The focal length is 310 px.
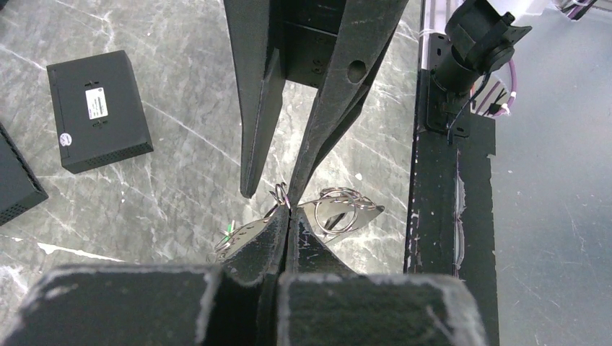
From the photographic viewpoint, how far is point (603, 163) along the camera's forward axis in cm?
48.4

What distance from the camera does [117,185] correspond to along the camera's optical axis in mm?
391

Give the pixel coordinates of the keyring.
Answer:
(281, 193)

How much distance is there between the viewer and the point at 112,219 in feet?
1.230

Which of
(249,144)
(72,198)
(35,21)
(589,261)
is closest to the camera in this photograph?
(249,144)

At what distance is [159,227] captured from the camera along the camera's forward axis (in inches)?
14.87

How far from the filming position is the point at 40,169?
38.8 centimetres

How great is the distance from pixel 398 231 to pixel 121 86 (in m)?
0.420

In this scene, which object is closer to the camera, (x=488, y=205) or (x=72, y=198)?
(x=72, y=198)

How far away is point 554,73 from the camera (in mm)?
545

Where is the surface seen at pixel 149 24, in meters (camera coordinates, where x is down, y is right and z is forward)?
(-0.240, -0.249, 0.493)

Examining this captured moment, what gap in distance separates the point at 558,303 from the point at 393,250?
0.725 feet

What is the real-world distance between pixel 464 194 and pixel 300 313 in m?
0.460

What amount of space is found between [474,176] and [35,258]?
56.7 centimetres

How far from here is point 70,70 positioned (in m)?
0.417

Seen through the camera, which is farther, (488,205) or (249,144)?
(488,205)

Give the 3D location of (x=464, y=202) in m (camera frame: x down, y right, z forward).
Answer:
(0.039, 0.220, 0.429)

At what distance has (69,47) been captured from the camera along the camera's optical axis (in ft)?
1.510
